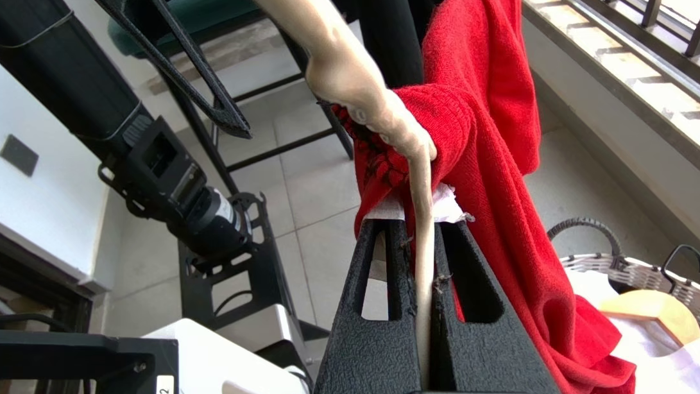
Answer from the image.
### From this vantage point, how far off is the point at (42, 230)? Answer in centimetres.
123.8cm

### what depth is the basket located at (686, 291) at
Answer in centimetres.
55.2cm

### Need the closer of the point at (228, 357) and the point at (691, 384) to the camera.
the point at (228, 357)

